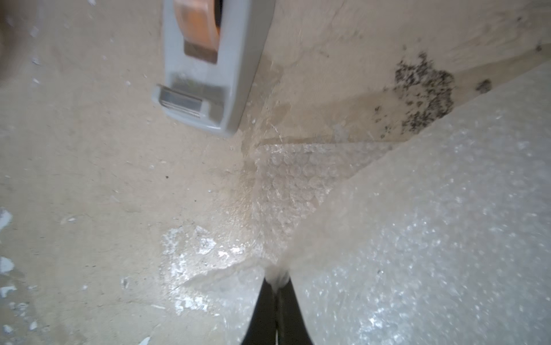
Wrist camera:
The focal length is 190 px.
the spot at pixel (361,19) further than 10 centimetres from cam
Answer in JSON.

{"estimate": true}

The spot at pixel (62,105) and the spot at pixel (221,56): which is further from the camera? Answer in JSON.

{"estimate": "spot at pixel (62,105)"}

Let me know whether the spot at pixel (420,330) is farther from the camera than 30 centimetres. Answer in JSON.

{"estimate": false}

